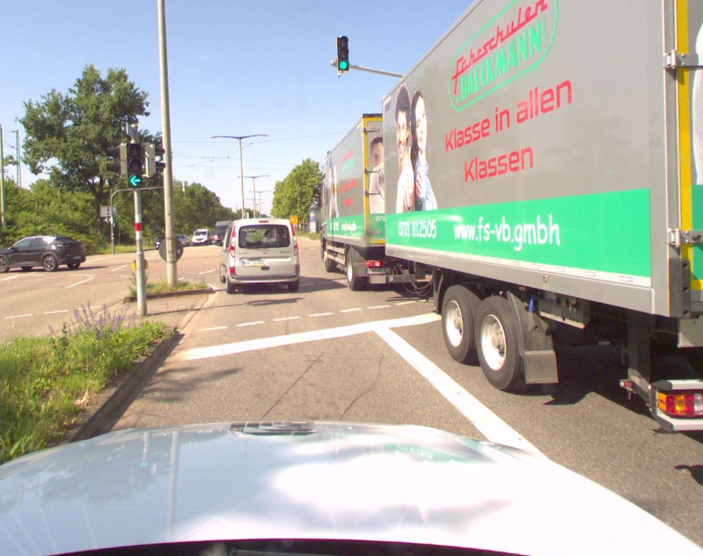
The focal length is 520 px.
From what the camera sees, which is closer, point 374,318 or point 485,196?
point 485,196

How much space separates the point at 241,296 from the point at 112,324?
18.7ft

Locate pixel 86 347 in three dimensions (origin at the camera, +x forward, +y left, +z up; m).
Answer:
(5.30, 2.88, -0.75)

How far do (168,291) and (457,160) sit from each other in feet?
27.3

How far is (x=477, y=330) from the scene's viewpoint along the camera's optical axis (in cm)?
559

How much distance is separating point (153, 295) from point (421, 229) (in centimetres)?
717

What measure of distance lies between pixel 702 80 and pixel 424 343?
15.5ft

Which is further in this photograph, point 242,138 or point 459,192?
point 242,138

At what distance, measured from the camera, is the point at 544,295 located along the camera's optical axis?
15.2ft

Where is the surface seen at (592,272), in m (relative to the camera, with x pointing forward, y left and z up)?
(3.60, -1.49, 0.05)

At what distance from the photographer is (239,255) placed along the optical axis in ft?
37.7

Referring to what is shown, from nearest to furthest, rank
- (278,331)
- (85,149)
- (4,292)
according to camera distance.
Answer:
(278,331), (4,292), (85,149)

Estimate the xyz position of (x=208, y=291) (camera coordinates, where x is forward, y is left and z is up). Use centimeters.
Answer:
(1228, 353, -33)

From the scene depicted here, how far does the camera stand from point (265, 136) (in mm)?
47167

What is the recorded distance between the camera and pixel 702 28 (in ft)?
8.81

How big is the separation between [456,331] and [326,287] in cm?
707

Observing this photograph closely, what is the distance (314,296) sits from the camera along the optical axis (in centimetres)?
1176

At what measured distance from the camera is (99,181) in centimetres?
5690

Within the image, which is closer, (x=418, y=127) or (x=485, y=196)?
(x=485, y=196)

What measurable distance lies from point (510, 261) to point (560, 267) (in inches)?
29.5

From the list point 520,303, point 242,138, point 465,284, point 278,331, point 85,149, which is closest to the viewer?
point 520,303

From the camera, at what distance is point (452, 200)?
19.3 ft

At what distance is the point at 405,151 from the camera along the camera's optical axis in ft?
24.5
